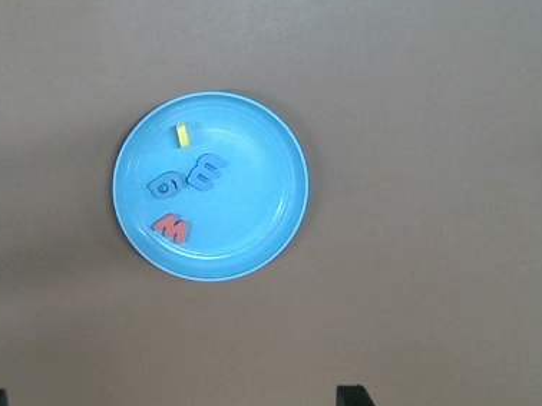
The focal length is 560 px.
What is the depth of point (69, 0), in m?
0.53
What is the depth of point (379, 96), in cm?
56.8
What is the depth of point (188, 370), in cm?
63.8
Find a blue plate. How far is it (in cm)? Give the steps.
Location: (210, 180)
Edges: (113, 186), (307, 186)
Size in pixels = 307 − 113 = 194 px
True size ≈ 19.7 cm
Distance = focal length × true size / size in pixels = 560 × 19.7 / 194 = 56.9 cm
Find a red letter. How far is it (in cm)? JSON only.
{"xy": [174, 227], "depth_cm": 58.7}
